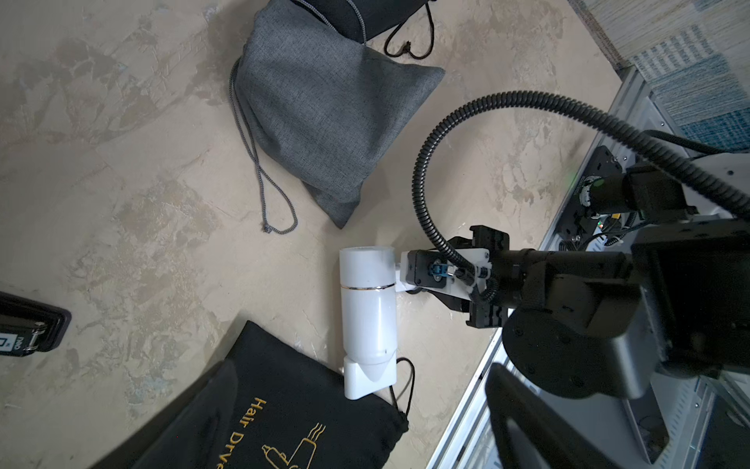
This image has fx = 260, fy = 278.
Question: is the white hair dryer thinner than 0.1 m across
Answer: Yes.

Question: What would a ruler say the white hair dryer is, lengthwise? Reply in plain English.
Answer: The estimated length of the white hair dryer is 0.160 m.

Question: Could you estimate how far the white hair dryer is from the camera? Reply in plain English.
Answer: The camera's distance to the white hair dryer comes out to 0.289 m.

Question: How far away does the stuffed grey pouch near column 324, row 113 sit from the point where this was shot? Reply in plain English.
Answer: From the look of it, the stuffed grey pouch near column 324, row 113 is 0.268 m from the camera.

Question: Tell me the distance from the camera to the flat black pouch near column 264, row 414. Reply in plain English.
Answer: Seen from the camera, the flat black pouch near column 264, row 414 lies at a depth of 0.296 m.

